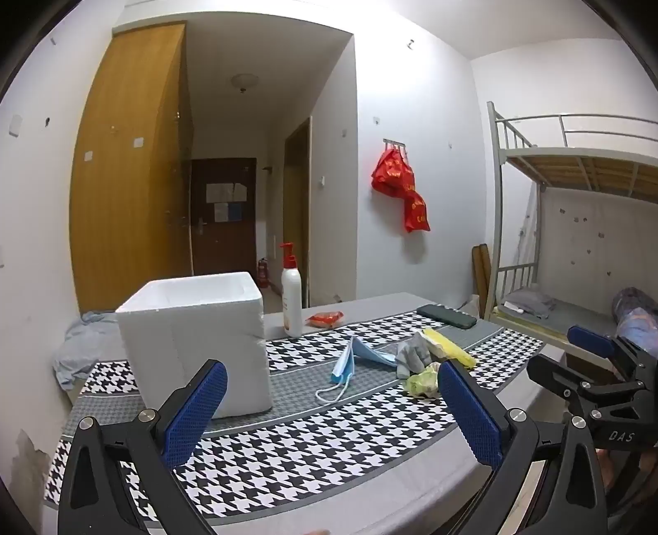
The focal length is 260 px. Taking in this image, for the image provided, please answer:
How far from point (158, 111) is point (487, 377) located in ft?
6.052

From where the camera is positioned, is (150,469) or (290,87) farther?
(290,87)

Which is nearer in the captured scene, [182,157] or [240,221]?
[182,157]

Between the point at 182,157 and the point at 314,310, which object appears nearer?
the point at 314,310

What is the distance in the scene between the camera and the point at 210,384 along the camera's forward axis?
8.9 centimetres

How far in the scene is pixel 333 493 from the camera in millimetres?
172

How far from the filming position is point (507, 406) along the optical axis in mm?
263

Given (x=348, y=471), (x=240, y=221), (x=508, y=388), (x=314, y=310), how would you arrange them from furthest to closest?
(x=240, y=221) → (x=314, y=310) → (x=508, y=388) → (x=348, y=471)

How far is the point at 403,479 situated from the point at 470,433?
0.192 m

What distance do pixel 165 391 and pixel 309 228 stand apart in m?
2.167

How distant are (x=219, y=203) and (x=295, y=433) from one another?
3901mm

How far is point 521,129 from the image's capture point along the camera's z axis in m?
1.626

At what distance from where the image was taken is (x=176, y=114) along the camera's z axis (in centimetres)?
160.4

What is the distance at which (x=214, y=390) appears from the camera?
0.298 feet

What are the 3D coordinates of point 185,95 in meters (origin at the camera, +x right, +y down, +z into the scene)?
(-1.455, -1.795, 1.864)

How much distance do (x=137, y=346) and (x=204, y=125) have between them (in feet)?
13.499

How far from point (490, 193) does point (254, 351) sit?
2.753m

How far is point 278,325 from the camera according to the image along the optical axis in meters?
0.591

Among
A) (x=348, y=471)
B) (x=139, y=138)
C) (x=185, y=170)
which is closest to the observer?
(x=348, y=471)

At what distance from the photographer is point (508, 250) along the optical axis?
6.803 ft

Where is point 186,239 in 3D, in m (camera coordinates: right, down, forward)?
(-1.909, -0.406, 3.027)

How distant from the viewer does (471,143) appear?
2031mm

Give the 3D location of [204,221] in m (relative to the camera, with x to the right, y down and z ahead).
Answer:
(-1.902, -0.727, 3.525)
